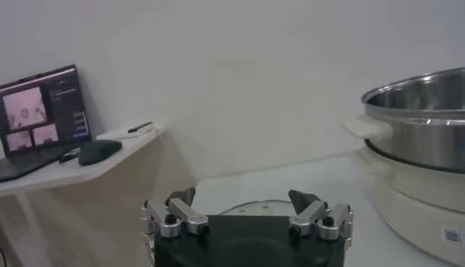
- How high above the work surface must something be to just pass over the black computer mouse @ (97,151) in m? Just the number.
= 0.249
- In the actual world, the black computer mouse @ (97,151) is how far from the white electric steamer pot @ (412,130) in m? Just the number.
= 0.555
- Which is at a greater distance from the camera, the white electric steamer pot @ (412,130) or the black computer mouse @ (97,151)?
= black computer mouse
